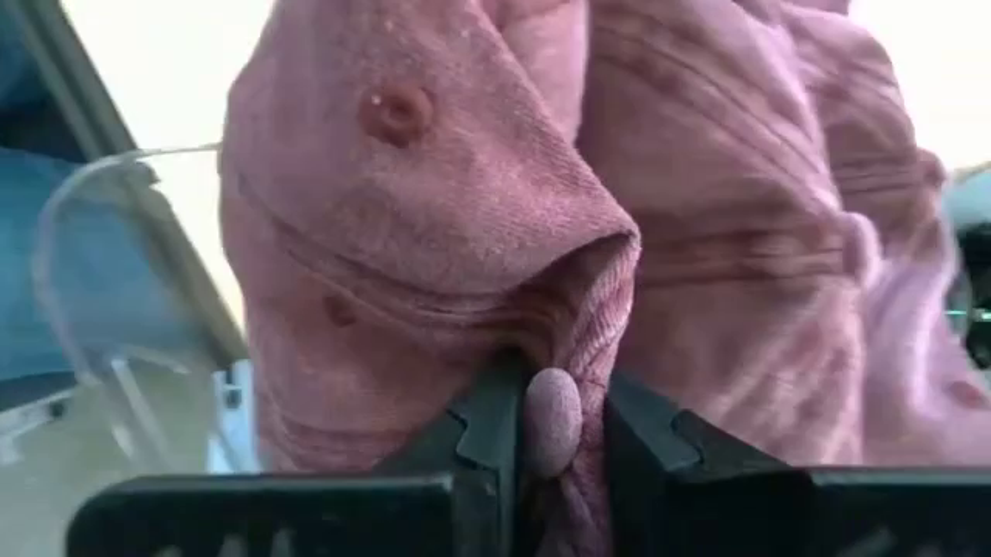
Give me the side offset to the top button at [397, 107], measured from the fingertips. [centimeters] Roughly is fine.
left: 3 centimeters
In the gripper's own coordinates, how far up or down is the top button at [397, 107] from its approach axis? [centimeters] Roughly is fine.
up: 5 centimeters
